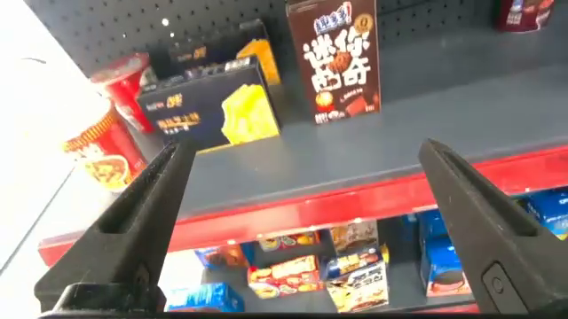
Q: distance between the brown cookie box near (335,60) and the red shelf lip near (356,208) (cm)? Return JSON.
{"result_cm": 16.7}

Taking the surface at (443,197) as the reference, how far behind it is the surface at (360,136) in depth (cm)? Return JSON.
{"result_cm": 24.9}

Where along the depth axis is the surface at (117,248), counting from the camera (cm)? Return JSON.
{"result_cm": 7.2}

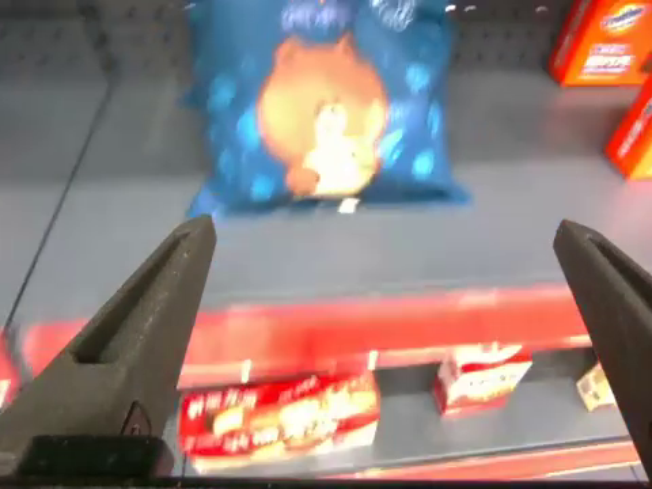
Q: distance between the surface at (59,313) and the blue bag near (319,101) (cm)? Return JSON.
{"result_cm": 21.8}

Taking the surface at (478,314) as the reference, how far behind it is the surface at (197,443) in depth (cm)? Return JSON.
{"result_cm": 21.4}

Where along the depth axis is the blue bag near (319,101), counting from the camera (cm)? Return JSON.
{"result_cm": 30.8}

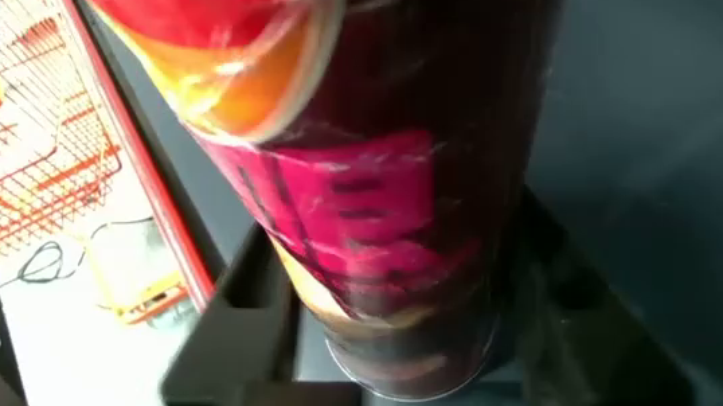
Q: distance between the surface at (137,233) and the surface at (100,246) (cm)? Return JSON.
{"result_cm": 10.9}

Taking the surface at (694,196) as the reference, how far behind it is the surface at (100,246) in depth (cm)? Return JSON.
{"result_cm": 100.4}

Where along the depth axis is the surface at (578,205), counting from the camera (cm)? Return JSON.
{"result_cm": 20.5}

